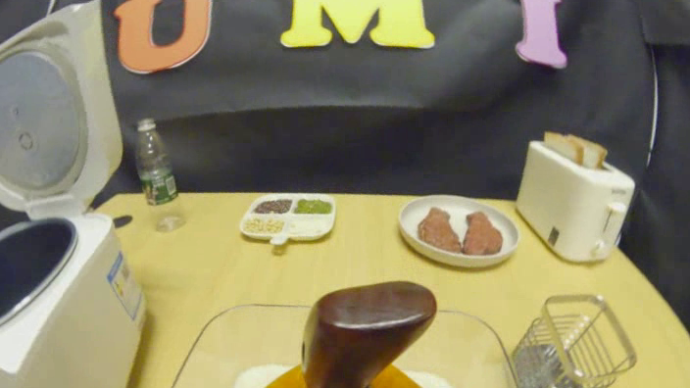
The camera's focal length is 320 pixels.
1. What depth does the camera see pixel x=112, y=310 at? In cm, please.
Estimated at 20 cm.
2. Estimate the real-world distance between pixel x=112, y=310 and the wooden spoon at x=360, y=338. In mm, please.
262 mm or so.
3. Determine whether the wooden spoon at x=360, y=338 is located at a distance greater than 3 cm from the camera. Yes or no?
yes
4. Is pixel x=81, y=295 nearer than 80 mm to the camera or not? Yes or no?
no
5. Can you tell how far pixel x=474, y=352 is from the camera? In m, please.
About 0.27 m from the camera.
